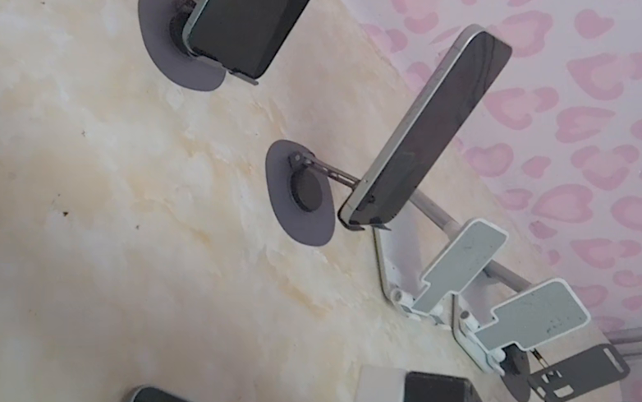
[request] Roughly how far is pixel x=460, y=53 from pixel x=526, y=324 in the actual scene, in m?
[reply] They're about 0.321 m apart.
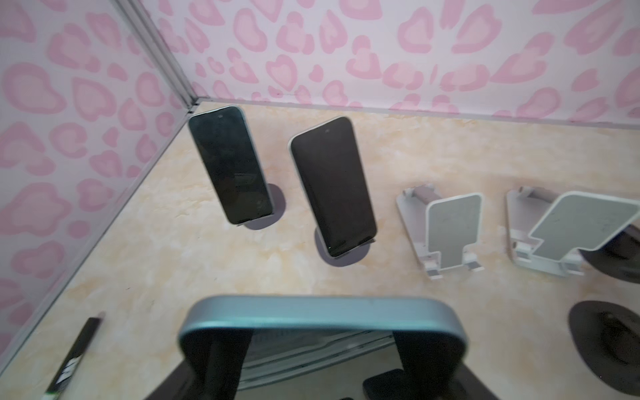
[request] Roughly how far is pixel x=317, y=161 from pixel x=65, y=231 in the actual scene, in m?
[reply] They're about 0.526 m apart.
